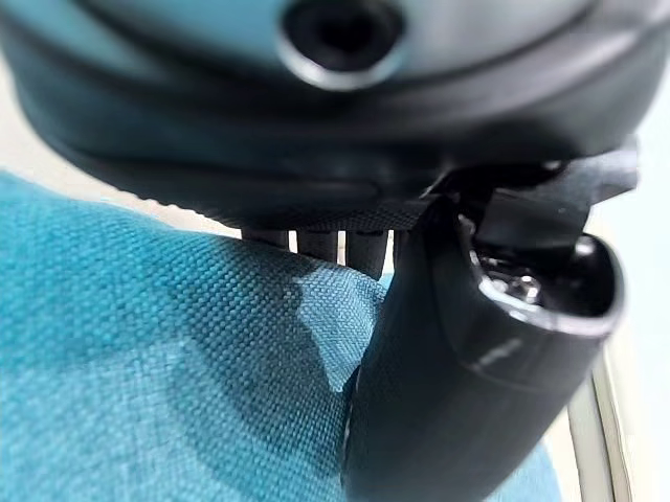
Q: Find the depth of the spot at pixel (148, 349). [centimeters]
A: The spot at pixel (148, 349) sits about 7.9 centimeters away.
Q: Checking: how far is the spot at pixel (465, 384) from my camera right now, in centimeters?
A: Looks like 7.0 centimeters.
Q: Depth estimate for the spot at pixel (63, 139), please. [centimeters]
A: The depth is 6.7 centimeters.
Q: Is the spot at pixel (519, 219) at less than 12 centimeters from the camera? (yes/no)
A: yes
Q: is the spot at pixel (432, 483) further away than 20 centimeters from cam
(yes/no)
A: no
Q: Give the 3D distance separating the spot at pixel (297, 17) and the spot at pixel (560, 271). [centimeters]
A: The distance is about 7.2 centimeters.
